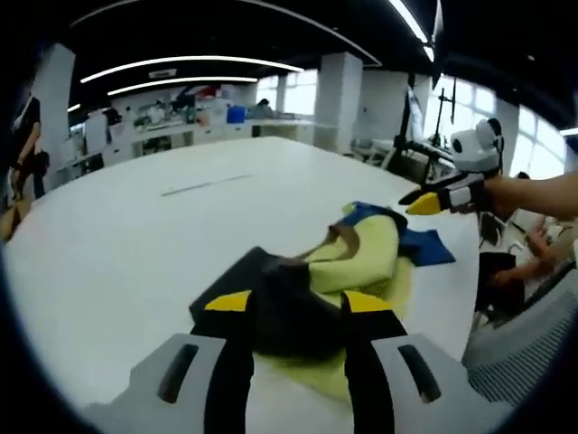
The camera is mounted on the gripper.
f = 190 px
Comparing point <272, 70> and point <133, 207>, the smaller distance from the camera belongs to point <133, 207>.
The real-world distance between point <133, 207> and point <396, 129> is approximately 4557 mm.
The camera's distance to point <407, 344> comes out to 56 mm.
Measured from the camera, point <409, 118> is 725 mm away.
